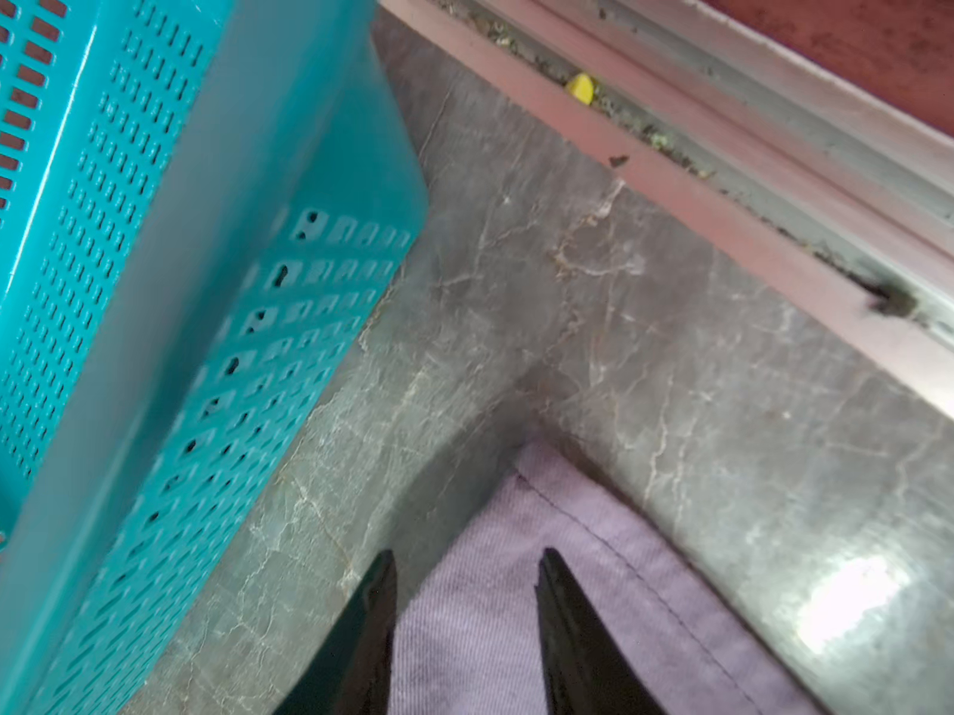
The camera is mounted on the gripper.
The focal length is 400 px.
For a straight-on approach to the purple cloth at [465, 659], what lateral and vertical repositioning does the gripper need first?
I'd say 0.1 cm right and 5.9 cm down.
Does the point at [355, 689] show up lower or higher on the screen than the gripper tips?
In the picture, the point at [355, 689] appears lower than the gripper tips.
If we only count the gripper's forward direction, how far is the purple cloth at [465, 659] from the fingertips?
Around 1.5 cm forward.
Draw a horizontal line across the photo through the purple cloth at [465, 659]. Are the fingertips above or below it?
The fingertips appear above the purple cloth at [465, 659] in the photo.
